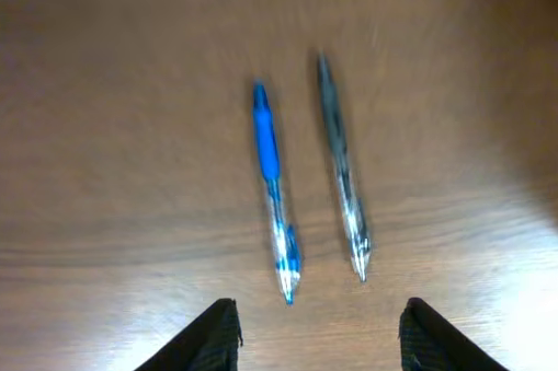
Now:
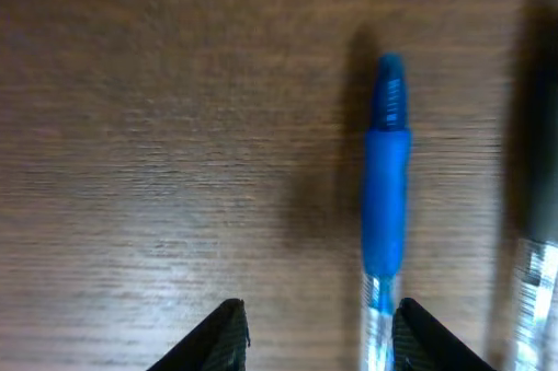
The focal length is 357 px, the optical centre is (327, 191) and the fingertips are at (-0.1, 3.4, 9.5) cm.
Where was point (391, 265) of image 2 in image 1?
[275, 172]
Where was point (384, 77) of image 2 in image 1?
[257, 89]
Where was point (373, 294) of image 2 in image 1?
[269, 189]
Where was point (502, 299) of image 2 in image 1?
[334, 194]
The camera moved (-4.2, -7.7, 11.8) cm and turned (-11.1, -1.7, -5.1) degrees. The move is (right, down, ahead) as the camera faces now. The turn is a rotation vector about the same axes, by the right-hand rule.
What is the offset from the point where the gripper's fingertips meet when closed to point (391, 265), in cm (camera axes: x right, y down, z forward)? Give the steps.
Match in image 1: (275, 172)
Lens distortion: small
Corrected for the turn = (275, 172) rotated by (11.1, 1.7, 5.1) degrees = (289, 97)
Parallax in y = 97 - 265 = -168 px
Pixels from centre = 97 - 191 = -94 px
Depth = (focal length × move down - pixels from centre × move ahead) / parallax = (357 × (-7.7) - (-94) × 11.8) / (-168) = (-2748.9 - (-1109.2)) / (-168) = -1639.7 / (-168) = 9.8 cm
Right of the camera = (x - centre x) × depth / focal length = (391 - 327) × 9.8 / 357 = 1.8 cm
Down from the camera = (y - centre y) × depth / focal length = (265 - 191) × 9.8 / 357 = 2.0 cm
Offset = (right, down, depth) - fingertips = (1.8, 2.0, 9.8) - (-0.1, 3.4, 9.5) = (1.9, -1.4, 0.3) cm
If I closed now, would that point be between the fingertips? maybe
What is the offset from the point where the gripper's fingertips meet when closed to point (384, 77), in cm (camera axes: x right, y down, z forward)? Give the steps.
Match in image 1: (257, 89)
Lens distortion: small
Corrected for the turn = (257, 89) rotated by (11.1, 1.7, 5.1) degrees = (276, 4)
Parallax in x = 276 - 384 = -108 px
Pixels from centre = 276 - 327 = -51 px
Depth = (focal length × move right - pixels from centre × move ahead) / parallax = (357 × (-4.2) - (-51) × 11.8) / (-108) = (-1499.4 - (-601.8)) / (-108) = -897.6 / (-108) = 8.3 cm
Right of the camera = (x - centre x) × depth / focal length = (384 - 327) × 8.3 / 357 = 1.3 cm
Down from the camera = (y - centre y) × depth / focal length = (77 - 191) × 8.3 / 357 = -2.7 cm
Offset = (right, down, depth) - fingertips = (1.3, -2.7, 8.3) - (-0.1, 3.4, 9.5) = (1.4, -6.1, -1.2) cm
If I closed now, would that point be between the fingertips? no
